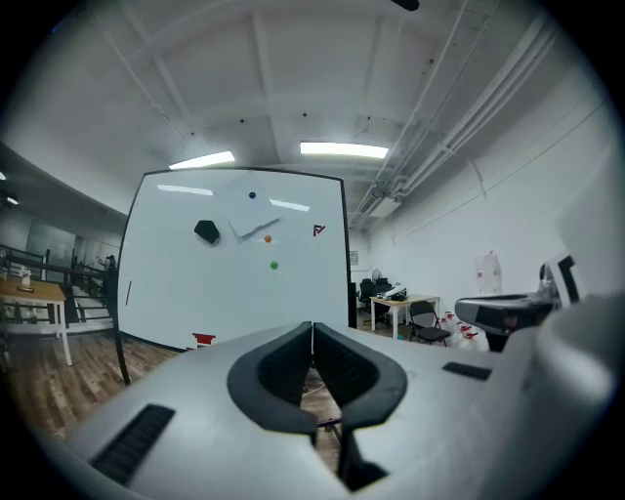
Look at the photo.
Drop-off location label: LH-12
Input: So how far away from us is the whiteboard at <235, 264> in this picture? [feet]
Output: 1.9 ft
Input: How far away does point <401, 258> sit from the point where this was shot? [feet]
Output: 12.5 ft
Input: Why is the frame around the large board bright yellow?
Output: The board's frame is not yellow; it is dark.
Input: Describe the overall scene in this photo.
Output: A gripper with dark jaws points toward a large white board in a room with white walls and a wood-look floor. Bright light fixtures hang from the ceiling, with tables on both sides and a black chair on the right.
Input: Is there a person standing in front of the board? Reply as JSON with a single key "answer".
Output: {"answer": "no"}
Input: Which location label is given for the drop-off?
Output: LH-12
